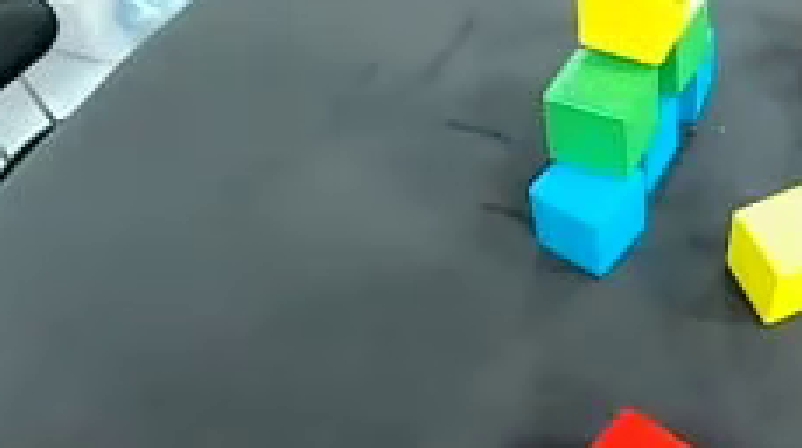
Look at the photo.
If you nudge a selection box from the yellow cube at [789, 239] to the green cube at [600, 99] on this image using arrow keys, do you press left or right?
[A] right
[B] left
[B] left

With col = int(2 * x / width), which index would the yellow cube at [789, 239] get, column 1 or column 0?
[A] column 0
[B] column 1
[B] column 1

